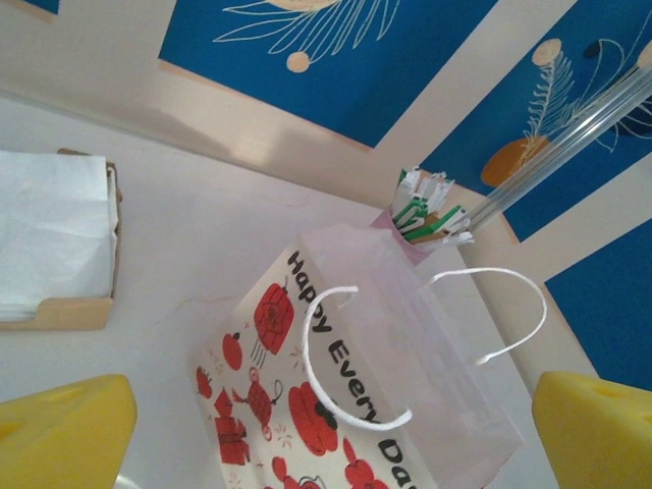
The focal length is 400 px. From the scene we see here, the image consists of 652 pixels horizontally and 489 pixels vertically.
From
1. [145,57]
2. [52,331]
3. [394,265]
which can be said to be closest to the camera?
[394,265]

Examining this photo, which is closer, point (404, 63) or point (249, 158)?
point (404, 63)

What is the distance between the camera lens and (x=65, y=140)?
0.562m

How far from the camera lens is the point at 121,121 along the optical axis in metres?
0.648

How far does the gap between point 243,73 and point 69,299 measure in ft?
1.374

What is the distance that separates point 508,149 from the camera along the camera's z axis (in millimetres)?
886

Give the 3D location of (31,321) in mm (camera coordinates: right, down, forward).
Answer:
(-286, 75, 384)

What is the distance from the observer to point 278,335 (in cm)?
32.8

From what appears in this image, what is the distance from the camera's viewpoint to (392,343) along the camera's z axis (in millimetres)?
386

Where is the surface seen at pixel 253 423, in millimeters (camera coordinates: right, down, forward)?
(-68, 165, 368)

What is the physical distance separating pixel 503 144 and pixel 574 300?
360 millimetres

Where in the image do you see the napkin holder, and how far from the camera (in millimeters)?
(51,256), 429 millimeters

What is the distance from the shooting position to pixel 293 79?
0.652 m

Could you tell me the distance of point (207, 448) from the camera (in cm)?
42.5

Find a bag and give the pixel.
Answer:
(336, 409)

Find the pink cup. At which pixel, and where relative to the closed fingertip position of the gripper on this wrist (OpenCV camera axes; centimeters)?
[392,218], offset (10.0, -7.4, 52.2)

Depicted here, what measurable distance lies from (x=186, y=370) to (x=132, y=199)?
259mm

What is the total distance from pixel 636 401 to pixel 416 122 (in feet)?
2.479

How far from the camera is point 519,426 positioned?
2.421 feet

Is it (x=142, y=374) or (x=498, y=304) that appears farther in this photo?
(x=498, y=304)
